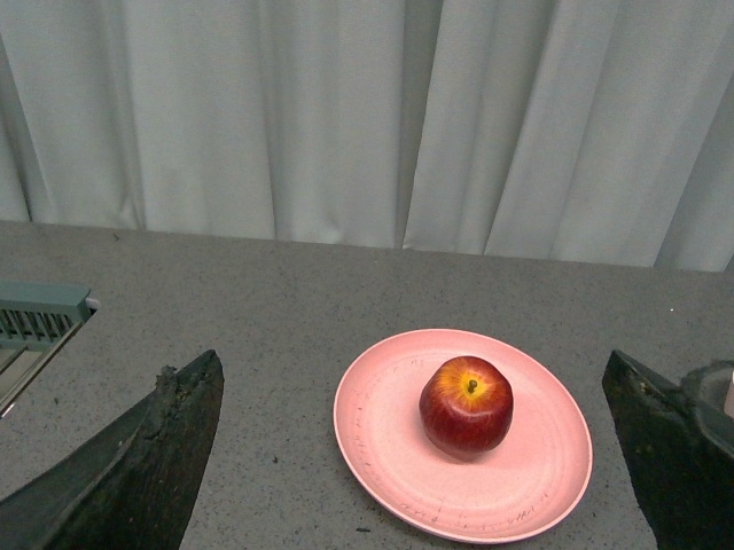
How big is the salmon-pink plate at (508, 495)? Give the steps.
Physical size ≈ 22.4 cm
Edge pixels: (343, 376), (582, 496)
Size in the image = sqrt((582 - 343)^2 + (496 - 376)^2) = 267 px
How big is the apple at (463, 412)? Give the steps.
Physical size ≈ 8.1 cm
Edge pixels: (438, 446), (496, 369)
Size in the image = sqrt((496 - 438)^2 + (446 - 369)^2) = 96 px
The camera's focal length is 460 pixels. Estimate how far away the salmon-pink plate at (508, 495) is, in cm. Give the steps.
Depth = focal length * physical size / size in the image = 460 * 22.4 / 267 = 38.6 cm
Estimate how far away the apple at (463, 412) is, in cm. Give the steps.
Depth = focal length * physical size / size in the image = 460 * 8.1 / 96 = 38.8 cm
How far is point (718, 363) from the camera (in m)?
0.535
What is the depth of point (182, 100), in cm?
62.3
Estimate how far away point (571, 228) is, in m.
0.696
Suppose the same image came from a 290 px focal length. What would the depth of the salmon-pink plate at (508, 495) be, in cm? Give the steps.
Depth = focal length * physical size / size in the image = 290 * 22.4 / 267 = 24.3 cm
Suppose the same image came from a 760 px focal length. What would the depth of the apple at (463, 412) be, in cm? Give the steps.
Depth = focal length * physical size / size in the image = 760 * 8.1 / 96 = 64.1 cm
